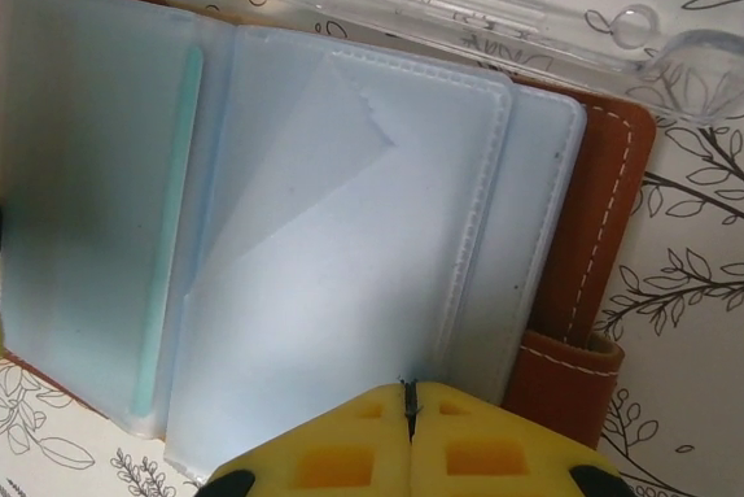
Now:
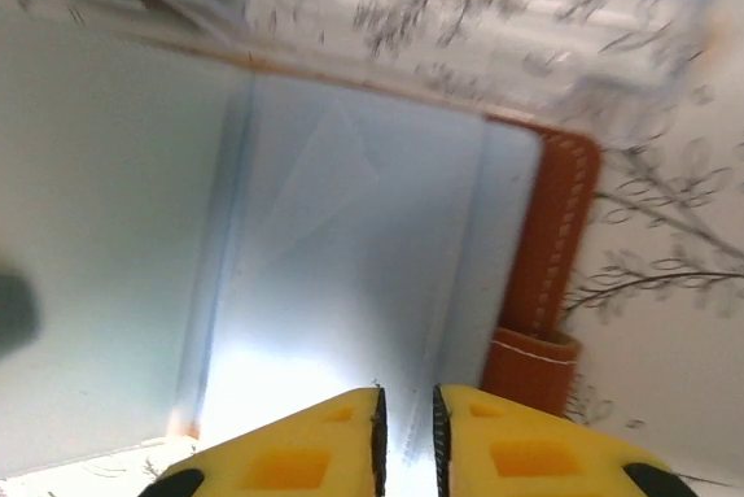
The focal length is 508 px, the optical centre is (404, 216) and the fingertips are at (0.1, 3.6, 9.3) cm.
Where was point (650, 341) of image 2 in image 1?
[712, 357]
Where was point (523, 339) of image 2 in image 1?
[555, 345]
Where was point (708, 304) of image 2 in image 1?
out of view
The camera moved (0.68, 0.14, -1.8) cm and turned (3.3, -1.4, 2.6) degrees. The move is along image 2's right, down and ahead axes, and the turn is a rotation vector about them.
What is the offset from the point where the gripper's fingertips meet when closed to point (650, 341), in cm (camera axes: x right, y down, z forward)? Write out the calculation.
Match in image 1: (712, 357)
Lens distortion: small
Corrected for the turn = (712, 357) rotated by (-3.3, 1.4, -2.6) degrees = (742, 377)
Parallax in x = 742 − 650 = 92 px
Pixels from centre = 742 − 404 = 338 px
Depth = (focal length × move right − pixels from centre × move ahead) ÷ parallax = (508 × 0.68 − 338 × (-1.8)) ÷ 92 = (345.44 − (-608.4)) ÷ 92 = 953.84 ÷ 92 = 10.4 cm
Right of the camera = (x − centre x) × depth ÷ focal length = (650 − 404) × 10.4 ÷ 508 = 5.0 cm
Down from the camera = (y − centre y) × depth ÷ focal length = (341 − 216) × 10.4 ÷ 508 = 2.6 cm
From the fingertips = (right, down, depth) − fingertips = (5.0, 2.6, 10.4) − (0.1, 3.6, 9.3) = (4.9, -1.0, 1.1) cm
Between the fingers? maybe
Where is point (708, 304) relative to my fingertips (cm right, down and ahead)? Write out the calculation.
Match in image 1: out of view, so can't triangulate
Depth ≈ 9.9 cm
Right of the camera = (x − centre x) × depth ÷ focal length = (708 − 404) × 9.9 ÷ 508 = 5.9 cm
Down from the camera = (y − centre y) × depth ÷ focal length = (304 − 216) × 9.9 ÷ 508 = 1.7 cm
From the fingertips = (right, down, depth) − fingertips = (5.9, 1.7, 9.9) − (0.1, 3.6, 9.3) = (5.8, -1.9, 0.6) cm
Between the fingers? no
